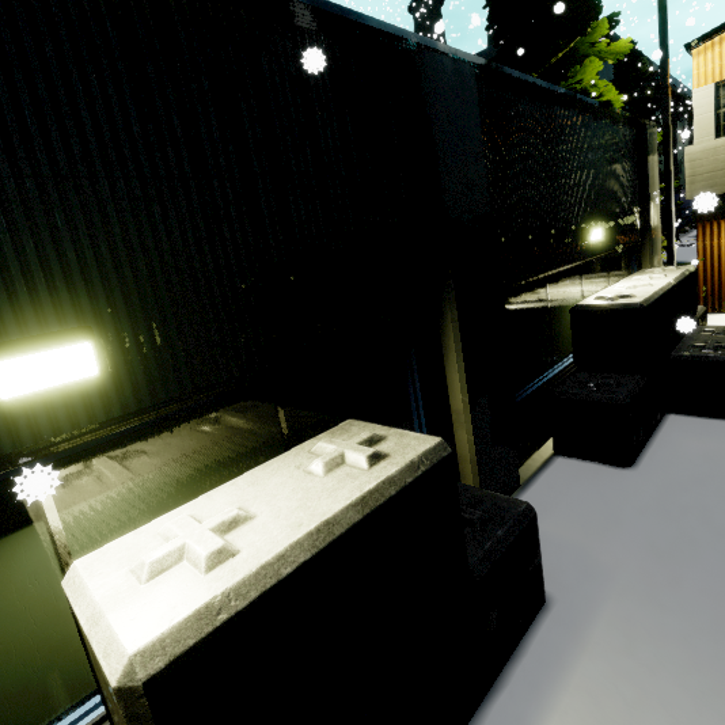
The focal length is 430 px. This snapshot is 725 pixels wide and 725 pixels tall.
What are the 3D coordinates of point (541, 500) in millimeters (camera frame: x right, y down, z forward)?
(2134, 1635, 5235)

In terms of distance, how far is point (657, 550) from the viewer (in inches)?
164

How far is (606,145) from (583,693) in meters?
8.63

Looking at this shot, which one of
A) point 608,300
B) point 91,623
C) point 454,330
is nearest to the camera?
point 91,623

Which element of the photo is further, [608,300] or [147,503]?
[608,300]

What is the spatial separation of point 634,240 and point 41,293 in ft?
35.6

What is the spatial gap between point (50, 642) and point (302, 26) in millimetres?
4329

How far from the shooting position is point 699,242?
42.1ft

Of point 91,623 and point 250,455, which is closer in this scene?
point 91,623

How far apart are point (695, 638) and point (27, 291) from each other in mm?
4917

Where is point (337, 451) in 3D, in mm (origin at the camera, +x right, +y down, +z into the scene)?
(-154, 546, 2719)

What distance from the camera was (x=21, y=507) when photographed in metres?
2.33

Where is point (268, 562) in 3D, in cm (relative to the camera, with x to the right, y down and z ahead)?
(-40, 85, 190)

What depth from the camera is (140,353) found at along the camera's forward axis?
2568 millimetres

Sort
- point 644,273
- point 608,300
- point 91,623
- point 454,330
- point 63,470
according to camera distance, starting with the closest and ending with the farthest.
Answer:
point 91,623 → point 63,470 → point 454,330 → point 608,300 → point 644,273

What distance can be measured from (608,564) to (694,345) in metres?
4.39

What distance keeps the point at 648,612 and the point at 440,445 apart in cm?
249

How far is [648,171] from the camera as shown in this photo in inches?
367

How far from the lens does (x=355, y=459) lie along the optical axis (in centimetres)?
263

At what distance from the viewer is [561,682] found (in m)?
3.16

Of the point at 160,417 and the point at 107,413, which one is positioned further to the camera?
the point at 160,417

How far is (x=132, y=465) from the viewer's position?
106 inches

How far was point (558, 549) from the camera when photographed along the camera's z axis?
14.4ft
